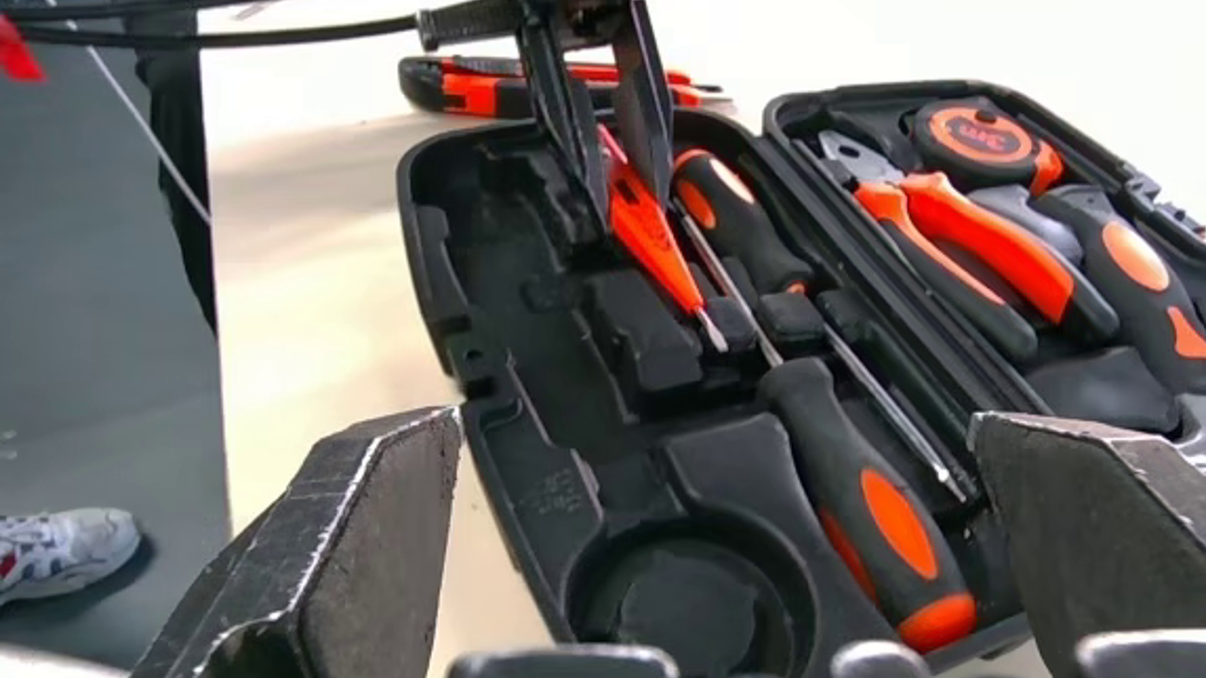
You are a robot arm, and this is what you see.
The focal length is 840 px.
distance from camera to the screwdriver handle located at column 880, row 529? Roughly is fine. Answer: I'd estimate 8 in.
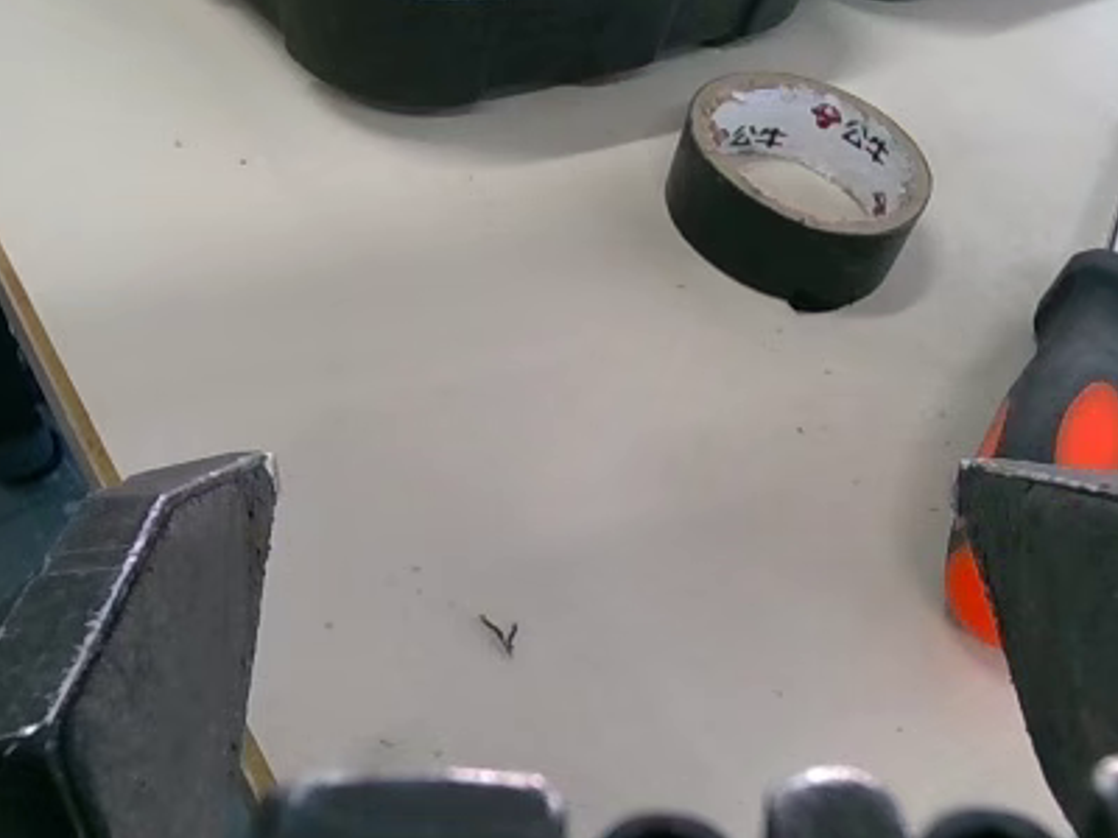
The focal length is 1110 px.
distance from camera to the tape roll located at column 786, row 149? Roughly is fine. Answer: I'd estimate 9 in.
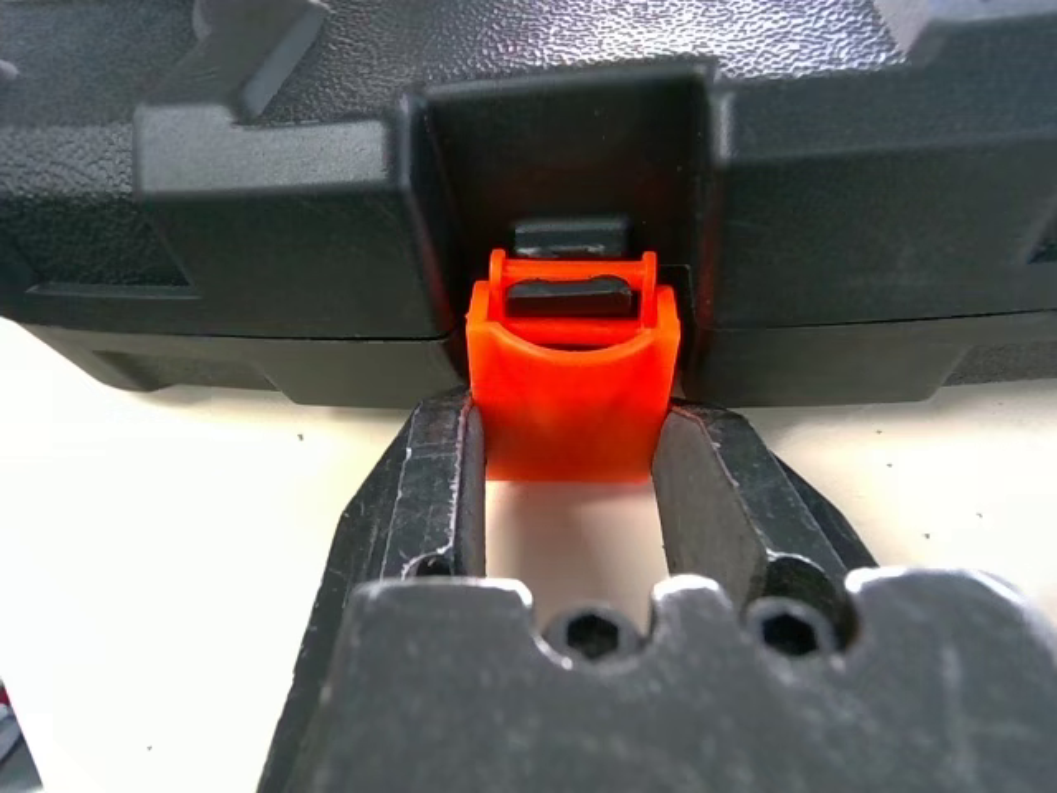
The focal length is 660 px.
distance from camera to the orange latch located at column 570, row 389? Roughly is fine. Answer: I'd estimate 4 in.
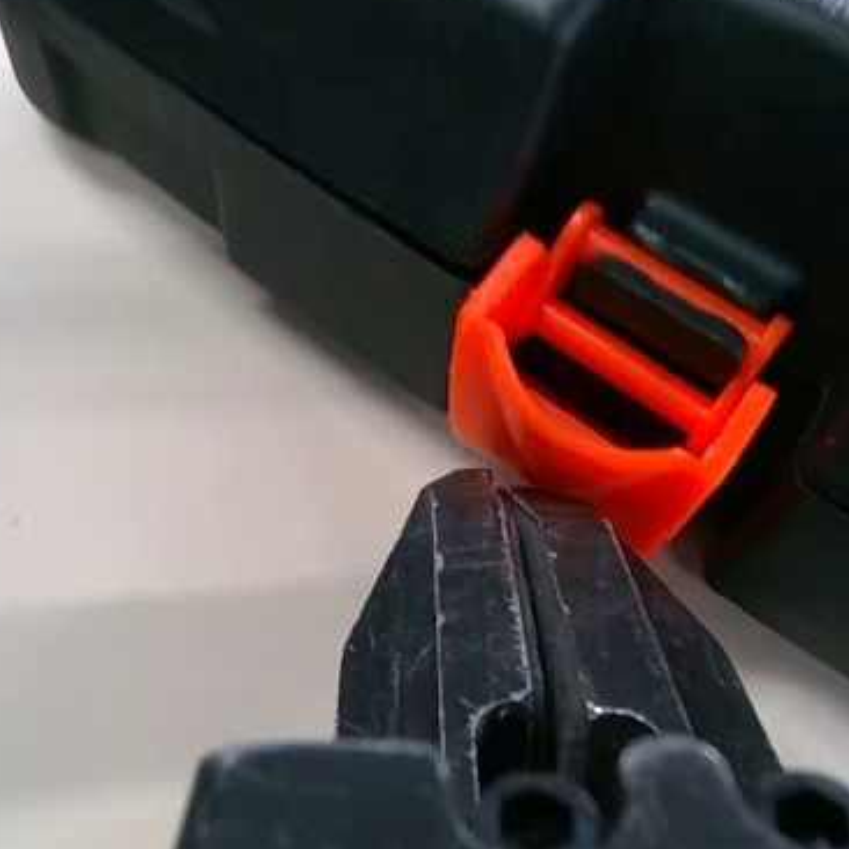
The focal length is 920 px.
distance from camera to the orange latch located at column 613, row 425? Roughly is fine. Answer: I'd estimate 4 in.
